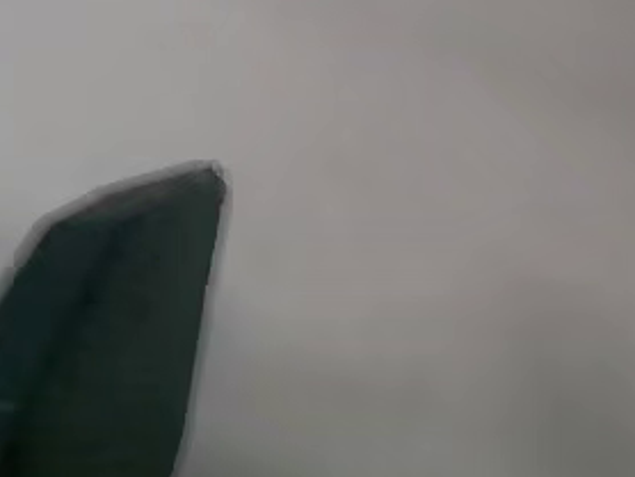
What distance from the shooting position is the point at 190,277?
9.5 centimetres

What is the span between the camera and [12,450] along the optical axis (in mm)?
63

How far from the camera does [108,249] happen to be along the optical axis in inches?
2.99

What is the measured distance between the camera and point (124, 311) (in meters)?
0.08

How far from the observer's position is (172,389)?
0.09 m

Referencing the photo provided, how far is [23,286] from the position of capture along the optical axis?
7.2 centimetres
